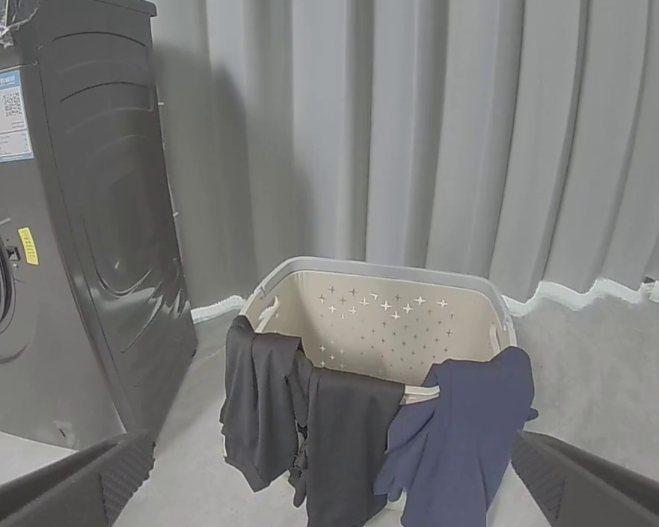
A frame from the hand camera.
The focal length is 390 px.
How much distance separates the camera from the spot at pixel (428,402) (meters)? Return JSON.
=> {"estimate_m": 0.463}
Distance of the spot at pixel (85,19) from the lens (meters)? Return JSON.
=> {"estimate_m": 0.453}
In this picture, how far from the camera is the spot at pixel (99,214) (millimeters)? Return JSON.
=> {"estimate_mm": 551}
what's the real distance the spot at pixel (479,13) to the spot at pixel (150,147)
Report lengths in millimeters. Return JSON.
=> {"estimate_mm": 835}
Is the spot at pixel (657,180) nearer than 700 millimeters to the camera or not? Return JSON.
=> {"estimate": false}
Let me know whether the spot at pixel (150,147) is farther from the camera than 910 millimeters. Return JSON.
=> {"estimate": false}
